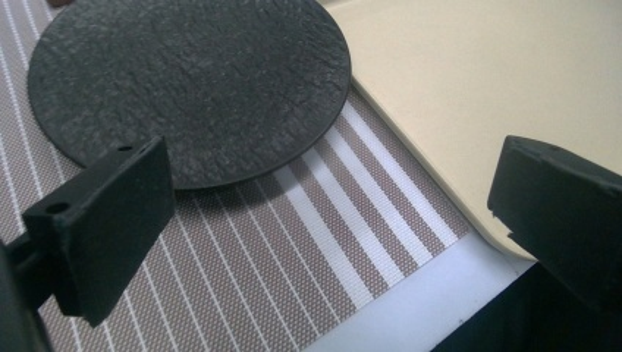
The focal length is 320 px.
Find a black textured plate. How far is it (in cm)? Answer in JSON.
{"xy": [216, 74], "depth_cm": 22.8}
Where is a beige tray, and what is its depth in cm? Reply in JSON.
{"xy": [478, 71], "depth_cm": 26.8}
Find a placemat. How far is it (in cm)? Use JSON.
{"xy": [282, 248], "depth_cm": 18.5}
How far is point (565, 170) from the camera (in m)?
0.068
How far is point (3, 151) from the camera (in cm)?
19.3
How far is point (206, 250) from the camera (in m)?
0.180
